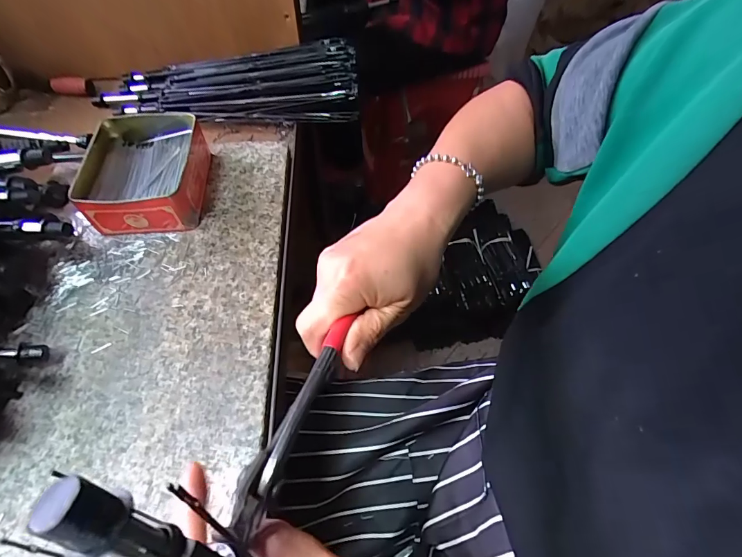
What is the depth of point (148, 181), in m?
0.362
